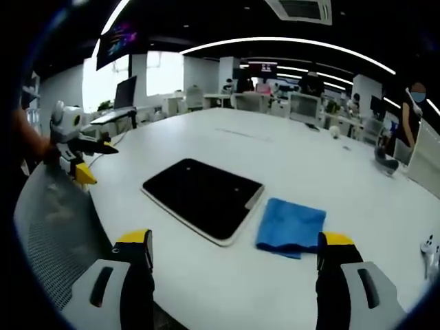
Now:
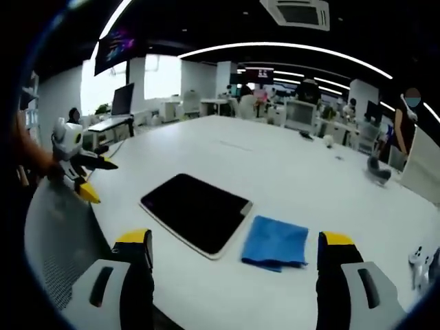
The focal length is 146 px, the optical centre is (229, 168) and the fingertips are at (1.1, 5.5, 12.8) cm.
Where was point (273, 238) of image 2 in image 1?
[290, 221]
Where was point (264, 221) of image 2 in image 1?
[279, 203]
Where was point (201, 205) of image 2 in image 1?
[209, 189]
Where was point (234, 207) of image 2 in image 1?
[246, 191]
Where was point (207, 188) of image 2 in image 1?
[216, 171]
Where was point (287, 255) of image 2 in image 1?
[307, 239]
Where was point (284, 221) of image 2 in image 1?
[299, 203]
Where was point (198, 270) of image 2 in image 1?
[206, 259]
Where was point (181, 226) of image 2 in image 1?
[188, 211]
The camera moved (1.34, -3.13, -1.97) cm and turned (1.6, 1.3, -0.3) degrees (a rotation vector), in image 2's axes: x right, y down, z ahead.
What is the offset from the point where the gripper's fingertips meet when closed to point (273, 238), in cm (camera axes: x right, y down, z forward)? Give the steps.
In image 1: (290, 221)
Lens distortion: too large to triangulate
Depth by eye ≈ 21.9 cm
Right of the camera ≈ 7.6 cm
Down from the camera ≈ 12.0 cm
From the fingertips = (right, down, depth) − fingertips = (7.6, 12.0, 21.9) − (1.1, 5.5, 12.8) = (6.5, 6.5, 9.1) cm
Would the fingertips close on that exact spot? no
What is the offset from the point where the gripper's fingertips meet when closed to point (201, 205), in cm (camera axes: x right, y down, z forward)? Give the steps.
In image 1: (209, 189)
Lens distortion: too large to triangulate
Depth by eye ≈ 30.2 cm
Right of the camera ≈ -5.9 cm
Down from the camera ≈ 8.1 cm
From the fingertips = (right, down, depth) − fingertips = (-5.9, 8.1, 30.2) − (1.1, 5.5, 12.8) = (-7.0, 2.6, 17.4) cm
Would the fingertips close on that exact spot? no
